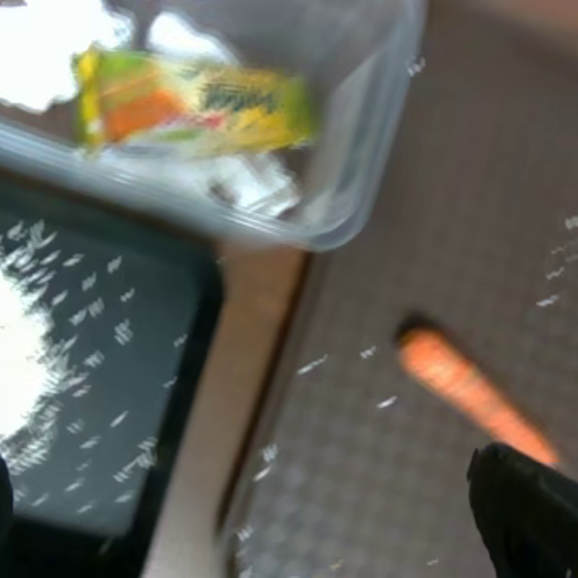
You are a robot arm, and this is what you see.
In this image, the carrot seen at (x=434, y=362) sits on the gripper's right.
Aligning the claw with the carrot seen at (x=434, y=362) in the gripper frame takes 4.7 in right and 4.2 in down.
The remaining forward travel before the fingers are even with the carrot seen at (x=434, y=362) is 7.6 in.
